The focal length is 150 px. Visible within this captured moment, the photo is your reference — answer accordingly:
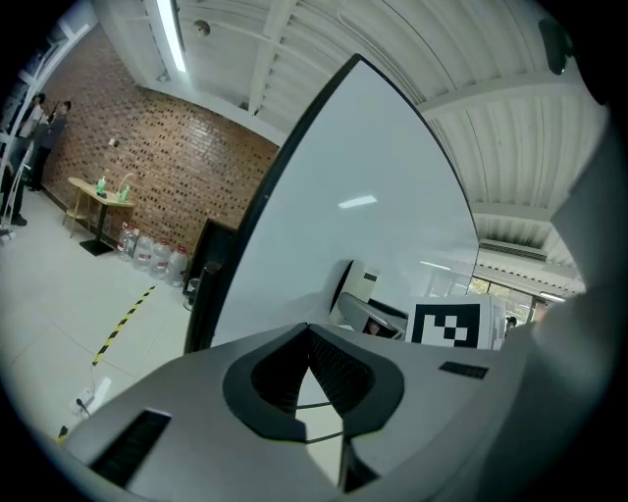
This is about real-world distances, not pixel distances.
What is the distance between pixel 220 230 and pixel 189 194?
770mm

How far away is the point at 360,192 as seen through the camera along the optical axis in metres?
0.258

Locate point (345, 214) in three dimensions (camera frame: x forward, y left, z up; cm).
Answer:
(25.2, -6.0, 5.5)

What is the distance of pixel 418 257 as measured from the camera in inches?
14.04

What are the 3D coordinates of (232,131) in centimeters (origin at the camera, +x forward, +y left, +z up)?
(173.9, 117.5, 170.2)

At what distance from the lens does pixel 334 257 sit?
25.5cm

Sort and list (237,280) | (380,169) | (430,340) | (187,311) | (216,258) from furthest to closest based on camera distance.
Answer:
(216,258)
(187,311)
(380,169)
(237,280)
(430,340)

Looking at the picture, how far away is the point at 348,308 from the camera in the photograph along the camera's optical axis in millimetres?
199

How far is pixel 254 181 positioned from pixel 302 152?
2.146 m

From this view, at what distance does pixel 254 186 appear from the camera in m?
2.035

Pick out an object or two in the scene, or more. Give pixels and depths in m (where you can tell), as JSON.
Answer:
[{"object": "whiteboard", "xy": [343, 197], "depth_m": 0.246}, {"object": "eraser", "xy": [356, 281], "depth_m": 0.224}, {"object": "cube", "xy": [449, 323]}]

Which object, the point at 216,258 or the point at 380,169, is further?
the point at 216,258

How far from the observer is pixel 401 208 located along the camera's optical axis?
1.001 feet

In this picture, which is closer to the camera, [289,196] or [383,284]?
[289,196]

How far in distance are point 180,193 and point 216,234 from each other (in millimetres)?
878

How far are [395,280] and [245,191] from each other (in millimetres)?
2206

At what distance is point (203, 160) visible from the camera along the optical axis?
1.660 m

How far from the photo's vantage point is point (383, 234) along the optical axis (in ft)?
0.957
